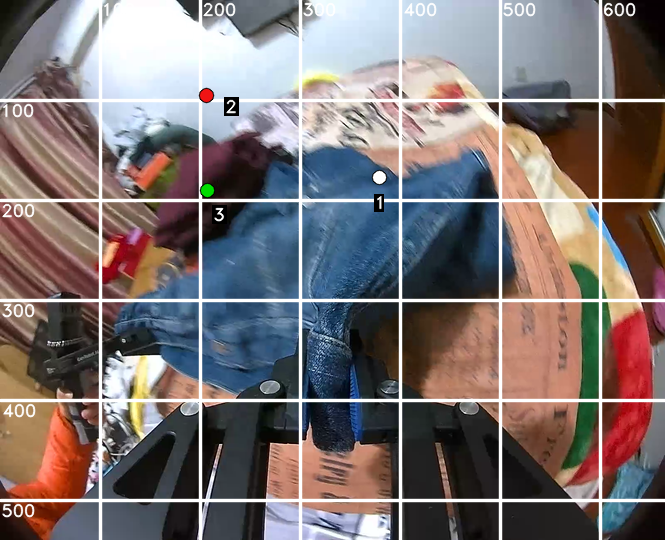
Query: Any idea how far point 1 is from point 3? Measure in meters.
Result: ~0.281 metres
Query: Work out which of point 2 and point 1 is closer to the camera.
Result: Point 1 is the nearer one.
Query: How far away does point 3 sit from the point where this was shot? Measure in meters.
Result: I'd say 0.388 metres.
